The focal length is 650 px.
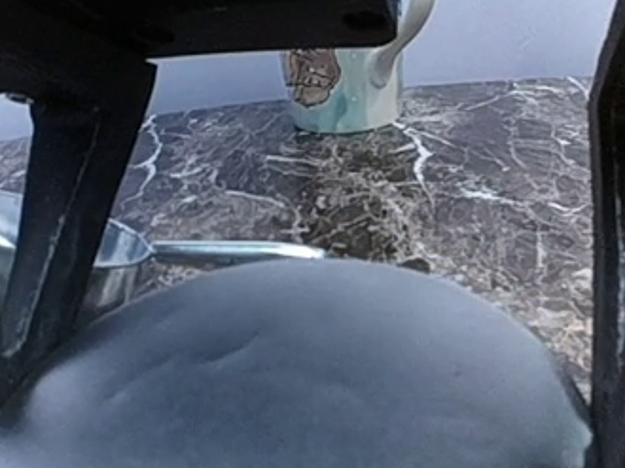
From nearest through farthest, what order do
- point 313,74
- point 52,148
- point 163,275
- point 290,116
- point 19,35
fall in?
point 19,35
point 52,148
point 163,275
point 313,74
point 290,116

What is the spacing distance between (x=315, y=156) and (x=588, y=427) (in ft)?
1.045

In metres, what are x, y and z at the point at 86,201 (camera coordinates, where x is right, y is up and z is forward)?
(-0.039, 0.006, 0.107)

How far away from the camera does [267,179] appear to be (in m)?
0.353

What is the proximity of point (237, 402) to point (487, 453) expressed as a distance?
0.031 metres

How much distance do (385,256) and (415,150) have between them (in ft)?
0.411

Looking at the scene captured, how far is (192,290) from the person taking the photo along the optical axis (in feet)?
0.329

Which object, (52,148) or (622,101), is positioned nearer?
(622,101)

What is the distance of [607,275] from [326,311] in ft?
0.128

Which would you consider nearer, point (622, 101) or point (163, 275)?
point (622, 101)

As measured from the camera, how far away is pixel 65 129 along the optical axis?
112 millimetres

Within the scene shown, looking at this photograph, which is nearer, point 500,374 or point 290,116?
point 500,374

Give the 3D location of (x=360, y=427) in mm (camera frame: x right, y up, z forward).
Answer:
(6, -22, 74)

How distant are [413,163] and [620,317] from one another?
0.283 m

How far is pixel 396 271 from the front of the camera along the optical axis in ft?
0.323

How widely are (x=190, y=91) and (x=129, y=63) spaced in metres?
0.433

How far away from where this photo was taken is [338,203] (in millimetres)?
313

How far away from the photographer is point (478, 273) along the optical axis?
9.54 inches

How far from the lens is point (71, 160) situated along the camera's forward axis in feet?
0.356

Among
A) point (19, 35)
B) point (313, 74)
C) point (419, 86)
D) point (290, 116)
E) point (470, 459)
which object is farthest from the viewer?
point (419, 86)

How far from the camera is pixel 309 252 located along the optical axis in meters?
0.266

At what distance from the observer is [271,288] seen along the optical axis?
98mm

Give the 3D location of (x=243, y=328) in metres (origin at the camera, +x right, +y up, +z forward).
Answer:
(-0.010, -0.013, 0.091)
